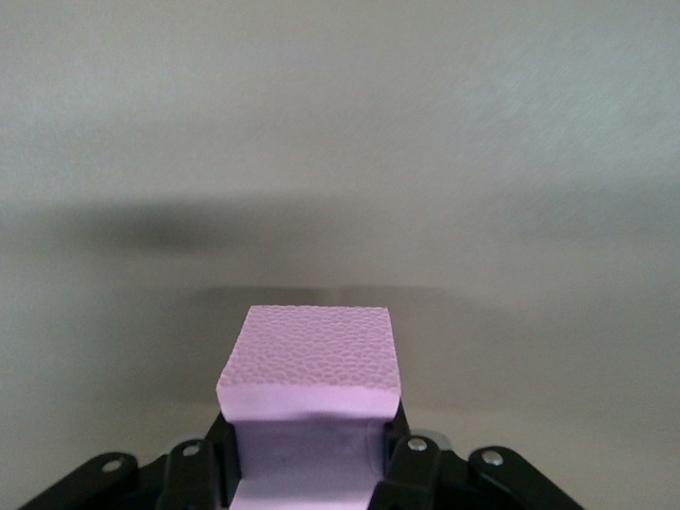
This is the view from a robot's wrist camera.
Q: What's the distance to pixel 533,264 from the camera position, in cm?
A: I'd say 22.7 cm.
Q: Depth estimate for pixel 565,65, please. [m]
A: I'd say 0.205 m.
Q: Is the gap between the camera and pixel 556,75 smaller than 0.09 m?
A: no
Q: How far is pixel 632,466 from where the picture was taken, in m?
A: It's roughly 0.246 m from the lens.
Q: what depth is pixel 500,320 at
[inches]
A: 9.3 in or so.
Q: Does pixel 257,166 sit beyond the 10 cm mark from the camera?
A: yes
